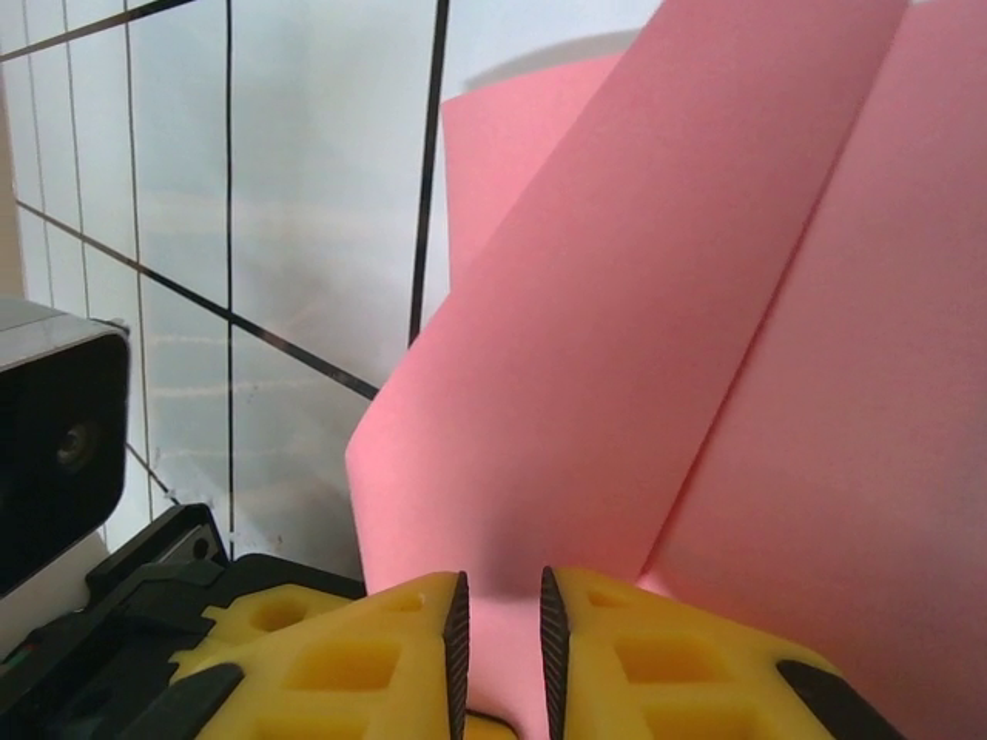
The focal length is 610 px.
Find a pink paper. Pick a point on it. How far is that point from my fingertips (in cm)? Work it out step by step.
Where the fingertips would meet: at (506, 601), depth ≈ 9.3 cm
Pink paper: at (532, 435), depth ≈ 9.6 cm
Ahead = object depth - fingertip depth = 9.6 - 9.3 = 0.3 cm
Right of the fingertips ≈ 0.4 cm
Down from the fingertips ≈ -2.5 cm
Straight-line distance = √(ahead² + right² + down²) = √(0.3² + 0.4² + (-2.5)²) = 2.5 cm
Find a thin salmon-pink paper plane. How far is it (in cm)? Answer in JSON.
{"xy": [694, 381], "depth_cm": 8.6}
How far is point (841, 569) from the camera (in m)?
0.077
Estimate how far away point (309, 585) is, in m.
0.135
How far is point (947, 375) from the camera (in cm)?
6.7
